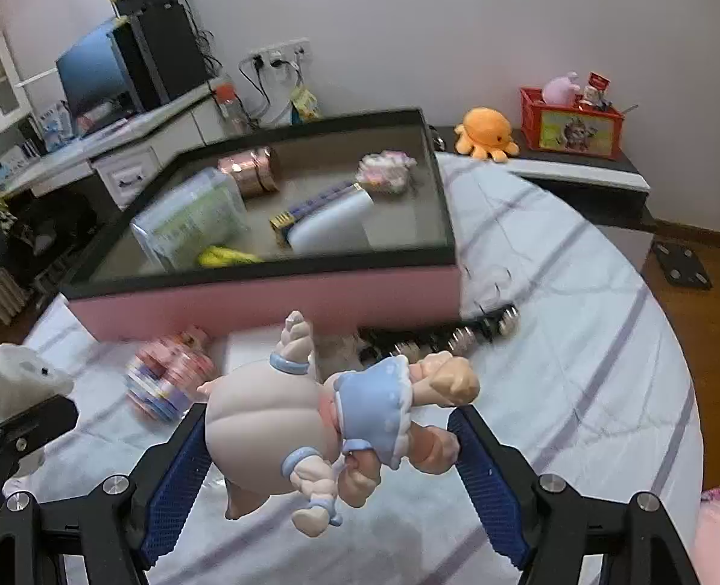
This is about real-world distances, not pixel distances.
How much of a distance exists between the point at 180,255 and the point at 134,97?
1.198 metres

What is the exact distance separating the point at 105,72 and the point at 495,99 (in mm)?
1575

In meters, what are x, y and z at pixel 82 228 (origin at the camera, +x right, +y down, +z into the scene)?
(-1.364, -0.343, 1.457)

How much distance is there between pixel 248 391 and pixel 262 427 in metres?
0.010

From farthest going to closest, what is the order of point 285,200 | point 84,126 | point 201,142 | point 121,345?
1. point 84,126
2. point 201,142
3. point 285,200
4. point 121,345

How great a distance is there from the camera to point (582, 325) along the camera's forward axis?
0.625 feet

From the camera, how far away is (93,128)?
1.283 metres

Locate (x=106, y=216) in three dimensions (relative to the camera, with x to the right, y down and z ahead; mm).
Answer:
(-1616, -517, 1960)

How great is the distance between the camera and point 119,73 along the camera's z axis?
1.108 meters

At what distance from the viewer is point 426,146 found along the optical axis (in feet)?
1.034

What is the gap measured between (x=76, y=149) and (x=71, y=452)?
4.803 ft

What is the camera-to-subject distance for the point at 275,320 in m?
0.211

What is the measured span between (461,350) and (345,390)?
111 millimetres

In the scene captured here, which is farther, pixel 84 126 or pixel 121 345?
pixel 84 126

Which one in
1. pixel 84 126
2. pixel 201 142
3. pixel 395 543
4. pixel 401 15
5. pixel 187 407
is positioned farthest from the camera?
pixel 84 126

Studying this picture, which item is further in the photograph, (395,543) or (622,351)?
(622,351)

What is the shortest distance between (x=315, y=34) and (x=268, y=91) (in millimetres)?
307

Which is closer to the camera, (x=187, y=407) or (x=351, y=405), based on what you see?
(x=351, y=405)

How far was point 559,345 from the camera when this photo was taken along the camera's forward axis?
0.185 metres

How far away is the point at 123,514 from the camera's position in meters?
0.057

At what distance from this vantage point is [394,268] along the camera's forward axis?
0.592 ft

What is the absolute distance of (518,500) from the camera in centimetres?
6.5

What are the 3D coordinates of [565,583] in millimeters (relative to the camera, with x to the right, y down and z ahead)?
(37, 48, 41)
